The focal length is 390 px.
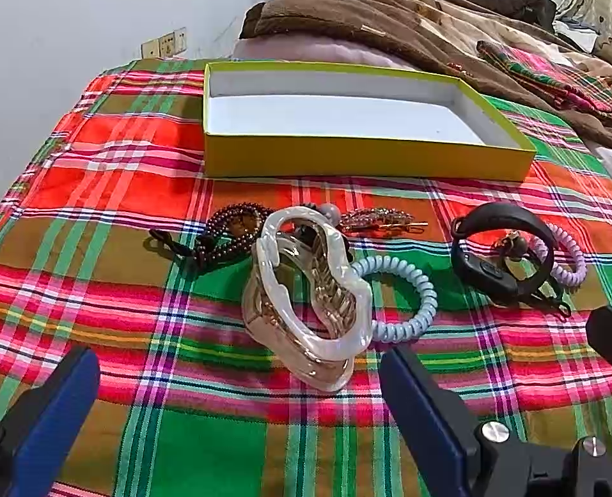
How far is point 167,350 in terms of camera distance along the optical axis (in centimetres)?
16.9

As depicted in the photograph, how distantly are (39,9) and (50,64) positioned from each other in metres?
0.157

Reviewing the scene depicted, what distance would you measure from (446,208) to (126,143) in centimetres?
24.6

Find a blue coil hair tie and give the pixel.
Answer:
(404, 296)

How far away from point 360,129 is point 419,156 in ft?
0.242

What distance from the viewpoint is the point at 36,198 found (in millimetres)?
224

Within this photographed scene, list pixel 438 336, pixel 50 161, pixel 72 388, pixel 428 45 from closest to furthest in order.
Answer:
pixel 72 388
pixel 438 336
pixel 50 161
pixel 428 45

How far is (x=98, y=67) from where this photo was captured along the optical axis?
3.062 ft

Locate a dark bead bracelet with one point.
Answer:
(228, 233)

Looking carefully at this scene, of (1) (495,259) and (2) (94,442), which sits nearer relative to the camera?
(2) (94,442)

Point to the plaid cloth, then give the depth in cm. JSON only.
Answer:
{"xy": [205, 466], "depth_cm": 13.4}

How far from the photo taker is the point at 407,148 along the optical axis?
277 mm

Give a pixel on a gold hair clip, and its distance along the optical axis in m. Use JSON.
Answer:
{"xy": [378, 220], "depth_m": 0.248}

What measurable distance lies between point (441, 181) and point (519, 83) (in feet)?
2.032

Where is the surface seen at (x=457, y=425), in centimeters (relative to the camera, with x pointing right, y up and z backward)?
(3.5, -3.9, -7.7)

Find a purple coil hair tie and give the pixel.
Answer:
[567, 258]

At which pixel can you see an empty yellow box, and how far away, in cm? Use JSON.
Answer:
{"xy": [366, 163], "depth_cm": 27.9}

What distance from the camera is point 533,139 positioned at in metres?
0.385

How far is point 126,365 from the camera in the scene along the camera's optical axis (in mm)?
159

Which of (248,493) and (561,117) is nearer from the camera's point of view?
(248,493)

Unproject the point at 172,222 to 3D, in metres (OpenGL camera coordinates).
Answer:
(-0.080, 0.016, -0.226)

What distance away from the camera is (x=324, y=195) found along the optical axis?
0.867 ft

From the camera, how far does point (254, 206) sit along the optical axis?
24.2 centimetres
